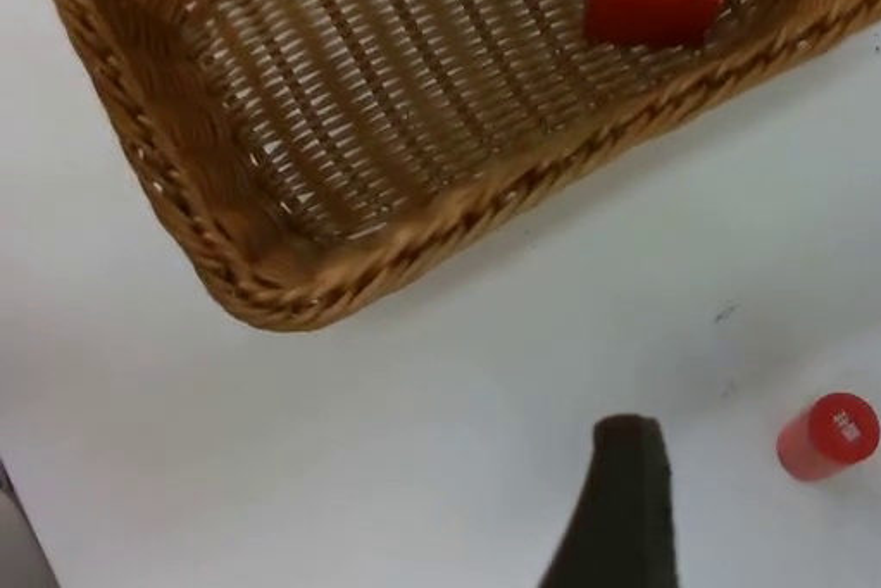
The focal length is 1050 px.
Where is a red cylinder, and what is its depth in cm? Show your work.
Location: (833, 437)
Edge pixels: (812, 406), (842, 467)
Apparent span = sqrt((842 - 812)^2 + (467 - 406)^2) = 68 px
Real span ≈ 2.6 cm
Distance from the camera = focal length * real span / apparent span = 1050 * 2.6 / 68 = 40.1 cm
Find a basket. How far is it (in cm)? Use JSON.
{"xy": [347, 75], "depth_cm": 52.6}
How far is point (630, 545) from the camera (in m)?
0.09
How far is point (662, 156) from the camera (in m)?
0.54
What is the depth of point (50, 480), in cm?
46.6
